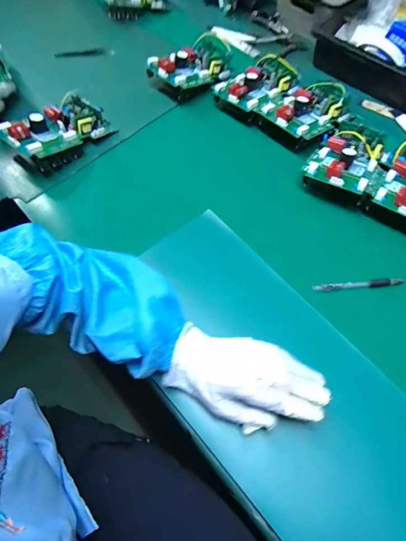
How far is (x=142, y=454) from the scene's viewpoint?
47.4 centimetres

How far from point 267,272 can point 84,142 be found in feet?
1.303

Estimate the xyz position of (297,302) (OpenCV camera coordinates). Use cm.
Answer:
(15.4, 5.2, 54.5)

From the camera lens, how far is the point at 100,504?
439 mm

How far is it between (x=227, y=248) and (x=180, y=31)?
2.387 ft

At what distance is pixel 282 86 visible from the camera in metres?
0.671

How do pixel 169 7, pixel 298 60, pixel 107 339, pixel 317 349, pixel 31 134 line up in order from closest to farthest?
pixel 107 339, pixel 317 349, pixel 31 134, pixel 298 60, pixel 169 7

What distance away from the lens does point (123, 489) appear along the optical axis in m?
0.452

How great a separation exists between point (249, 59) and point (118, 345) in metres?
0.710

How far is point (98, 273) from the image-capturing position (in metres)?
0.399

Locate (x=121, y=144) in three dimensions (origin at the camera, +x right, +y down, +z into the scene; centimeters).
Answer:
(-15.3, -23.7, 64.6)

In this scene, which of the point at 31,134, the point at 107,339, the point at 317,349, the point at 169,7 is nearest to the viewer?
the point at 107,339

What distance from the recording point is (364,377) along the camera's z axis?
18.78 inches

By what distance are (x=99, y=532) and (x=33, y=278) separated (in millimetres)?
331

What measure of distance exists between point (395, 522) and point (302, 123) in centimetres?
59.1

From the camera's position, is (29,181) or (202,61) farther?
(202,61)

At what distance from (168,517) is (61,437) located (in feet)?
0.585

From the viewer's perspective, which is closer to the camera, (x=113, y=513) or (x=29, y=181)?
(x=113, y=513)

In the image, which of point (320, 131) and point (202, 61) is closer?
point (320, 131)

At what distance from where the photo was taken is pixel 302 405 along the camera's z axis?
13.98 inches

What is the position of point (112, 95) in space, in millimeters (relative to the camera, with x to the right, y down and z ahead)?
(-242, -468, 919)

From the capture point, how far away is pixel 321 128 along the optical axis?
1.988 feet

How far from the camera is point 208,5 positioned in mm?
900
